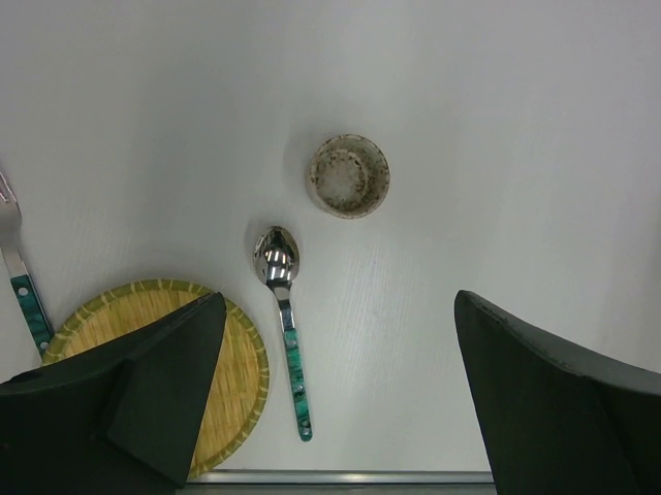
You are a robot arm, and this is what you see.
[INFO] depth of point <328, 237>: 38.6 centimetres
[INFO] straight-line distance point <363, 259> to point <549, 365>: 31.7 centimetres
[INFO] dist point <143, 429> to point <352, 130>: 33.6 centimetres
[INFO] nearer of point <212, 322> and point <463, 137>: Point <212, 322>
